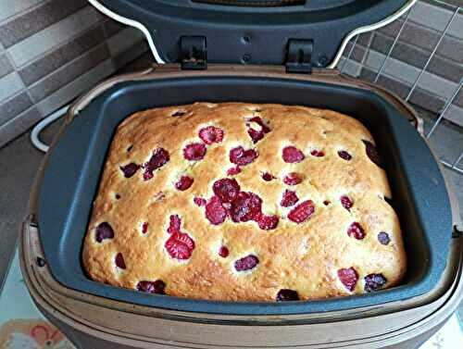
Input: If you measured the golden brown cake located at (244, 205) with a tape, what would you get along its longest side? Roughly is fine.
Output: 9 inches
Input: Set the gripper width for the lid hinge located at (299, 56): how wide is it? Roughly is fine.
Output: 1 inch
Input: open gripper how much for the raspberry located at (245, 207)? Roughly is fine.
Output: 1 inch
